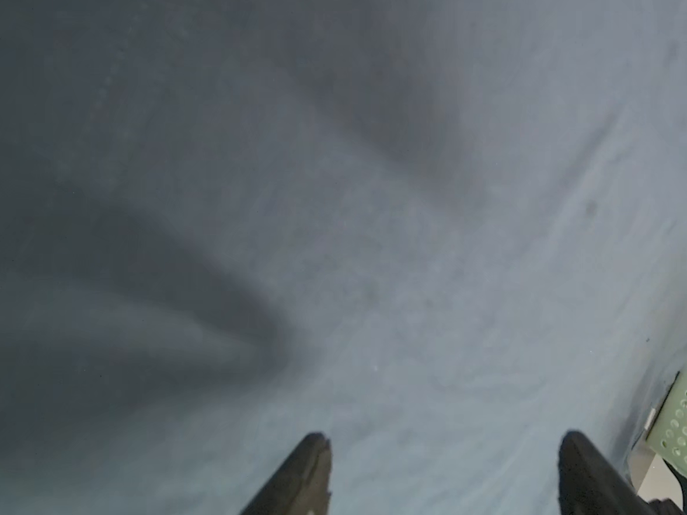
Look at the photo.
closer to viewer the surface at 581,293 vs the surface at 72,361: The surface at 72,361.
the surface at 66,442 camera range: 9 centimetres.
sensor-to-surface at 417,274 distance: 13 centimetres.
